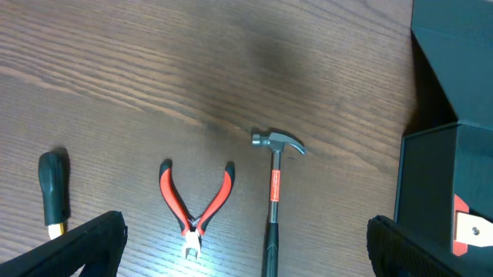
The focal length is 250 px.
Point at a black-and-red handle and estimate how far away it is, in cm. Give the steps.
Position in the image: (225, 191)
Endpoints: (201, 234), (234, 167)
Span in pixels = √((234 − 201)² + (234 − 167)²) = 75 px
Actual span ≈ 8.2 cm
Depth = focal length × actual span / span in pixels = 250 × 8.2 / 75 = 27.3 cm
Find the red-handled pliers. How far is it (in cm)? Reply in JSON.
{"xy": [192, 225], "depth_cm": 27.6}
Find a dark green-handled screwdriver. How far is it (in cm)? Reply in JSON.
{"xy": [54, 164], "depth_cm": 26.3}
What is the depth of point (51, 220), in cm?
25.5
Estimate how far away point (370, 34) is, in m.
0.347
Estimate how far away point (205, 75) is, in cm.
31.4
